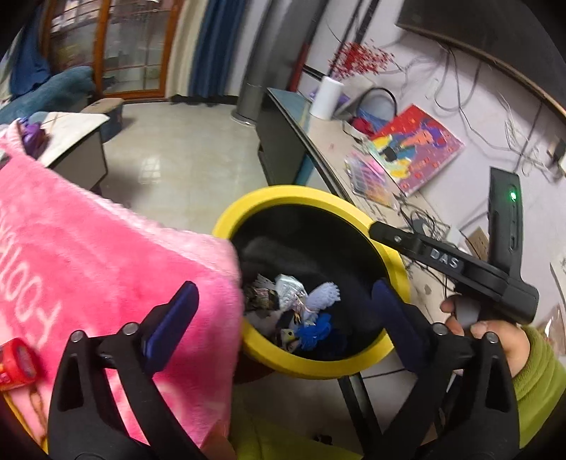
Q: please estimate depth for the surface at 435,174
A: 62.2 centimetres
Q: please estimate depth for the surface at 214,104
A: 172.9 centimetres
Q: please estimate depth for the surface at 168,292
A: 13.1 centimetres
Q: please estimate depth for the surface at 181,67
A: 130.0 centimetres
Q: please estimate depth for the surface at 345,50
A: 73.7 centimetres
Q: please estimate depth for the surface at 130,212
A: 17.4 centimetres
